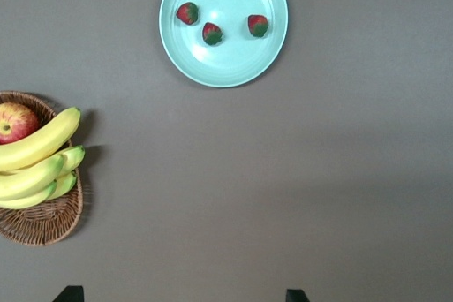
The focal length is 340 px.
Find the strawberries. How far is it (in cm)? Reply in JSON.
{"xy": [186, 12], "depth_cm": 51.9}
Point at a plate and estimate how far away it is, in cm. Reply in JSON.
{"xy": [226, 67], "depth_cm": 55.7}
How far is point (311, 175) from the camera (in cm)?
59.2
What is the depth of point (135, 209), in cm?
63.2
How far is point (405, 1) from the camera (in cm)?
52.1
